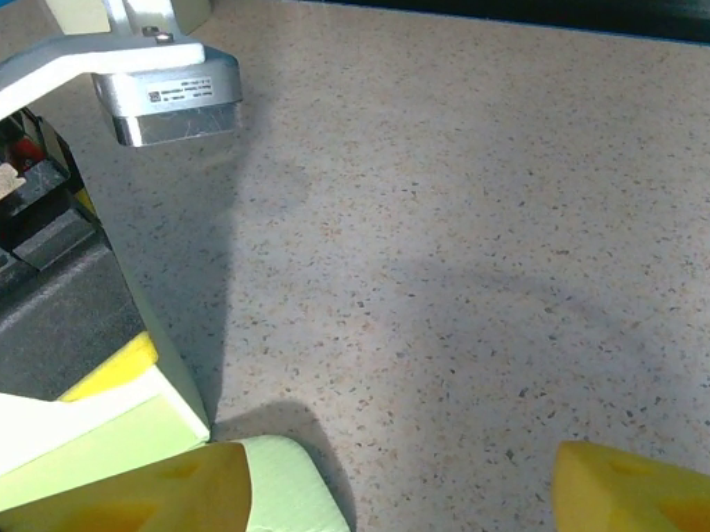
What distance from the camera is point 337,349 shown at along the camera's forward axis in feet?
0.925

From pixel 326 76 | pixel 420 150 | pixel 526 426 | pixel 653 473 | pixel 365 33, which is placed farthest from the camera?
pixel 365 33

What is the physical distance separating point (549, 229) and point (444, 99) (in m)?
0.163

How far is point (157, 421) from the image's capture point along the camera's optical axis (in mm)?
237

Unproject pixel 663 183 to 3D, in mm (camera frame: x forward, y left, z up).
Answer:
(336, -199, 53)

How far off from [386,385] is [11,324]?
0.524ft

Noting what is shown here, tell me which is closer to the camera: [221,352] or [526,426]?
[526,426]

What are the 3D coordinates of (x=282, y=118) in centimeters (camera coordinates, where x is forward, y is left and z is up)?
(43.9, 5.7, 11.8)

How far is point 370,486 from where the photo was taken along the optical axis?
0.760 feet

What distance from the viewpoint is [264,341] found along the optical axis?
11.48 inches

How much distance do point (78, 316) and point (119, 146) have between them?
0.309 metres

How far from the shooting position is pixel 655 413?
0.774 feet

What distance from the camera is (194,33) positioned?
0.569 m

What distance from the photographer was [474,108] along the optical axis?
16.43 inches

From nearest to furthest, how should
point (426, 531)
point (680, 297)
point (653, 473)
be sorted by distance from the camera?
point (653, 473)
point (426, 531)
point (680, 297)

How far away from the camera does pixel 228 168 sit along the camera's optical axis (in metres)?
0.401

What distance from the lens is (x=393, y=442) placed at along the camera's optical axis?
0.244m

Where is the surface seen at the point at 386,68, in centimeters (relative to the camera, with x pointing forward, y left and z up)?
(47.5, -2.8, 17.3)

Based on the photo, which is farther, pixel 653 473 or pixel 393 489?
pixel 393 489

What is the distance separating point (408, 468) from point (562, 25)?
47.4 centimetres

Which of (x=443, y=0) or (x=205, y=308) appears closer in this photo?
(x=205, y=308)

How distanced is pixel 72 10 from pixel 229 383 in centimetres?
44.1

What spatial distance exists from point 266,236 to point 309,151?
8.9 cm
